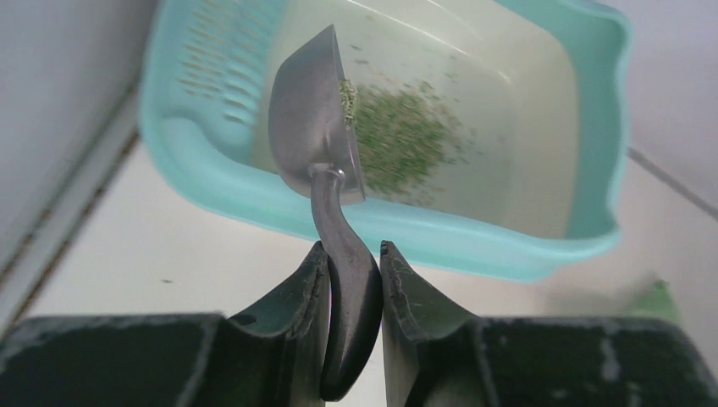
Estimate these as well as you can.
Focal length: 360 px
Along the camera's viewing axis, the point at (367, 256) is 129 mm out.
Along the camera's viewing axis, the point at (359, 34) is 468 mm out.
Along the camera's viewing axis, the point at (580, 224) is 395 mm out.
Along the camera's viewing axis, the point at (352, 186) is 168 mm out.
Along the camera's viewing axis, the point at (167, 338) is 33 mm out.
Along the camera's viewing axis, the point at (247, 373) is 45 mm out.
